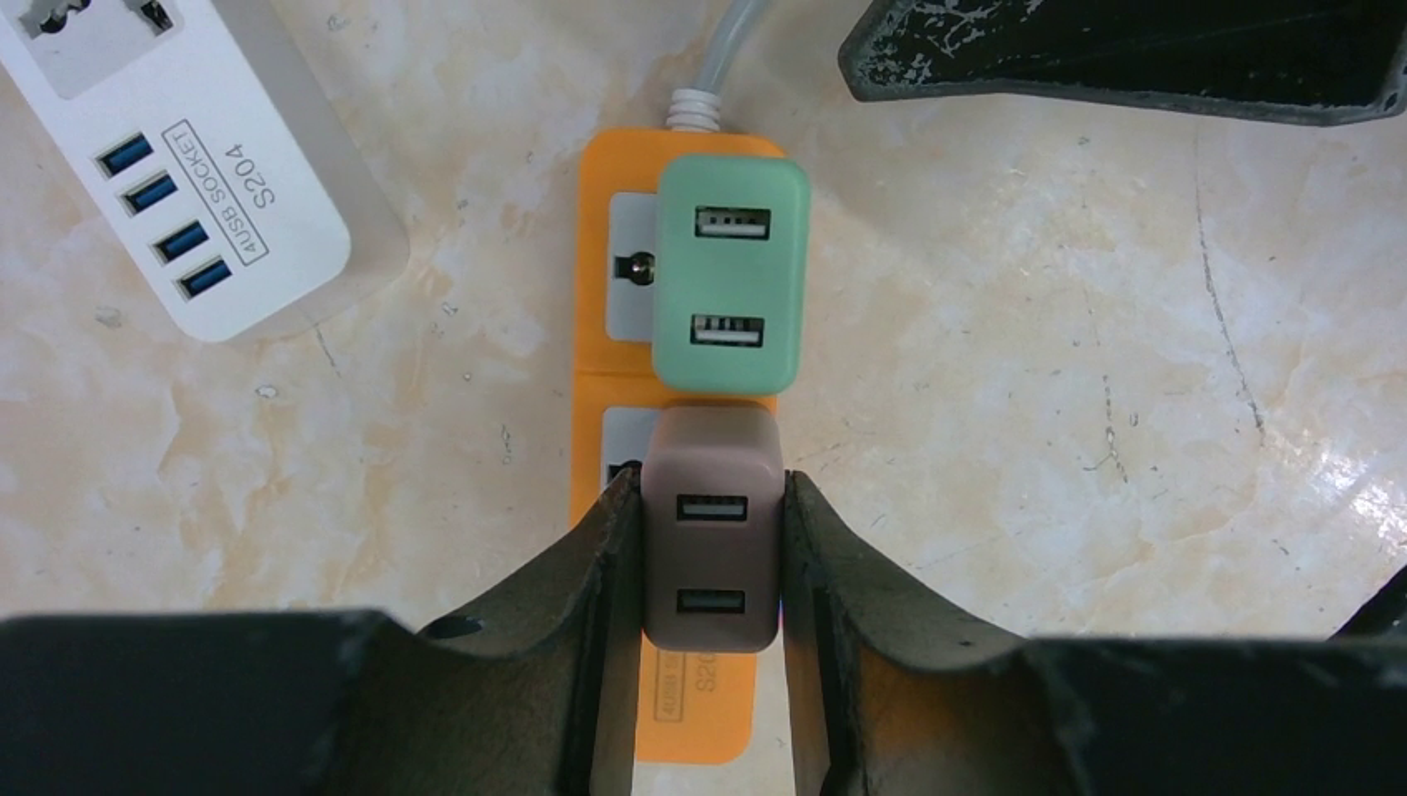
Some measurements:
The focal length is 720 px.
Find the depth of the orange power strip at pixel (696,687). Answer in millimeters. 183 mm.
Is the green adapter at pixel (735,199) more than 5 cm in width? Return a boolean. False
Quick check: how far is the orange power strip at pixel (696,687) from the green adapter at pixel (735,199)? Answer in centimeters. 12.6 cm.
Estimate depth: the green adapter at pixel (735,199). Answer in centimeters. 11.7 cm.
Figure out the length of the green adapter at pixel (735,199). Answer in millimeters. 39 mm.
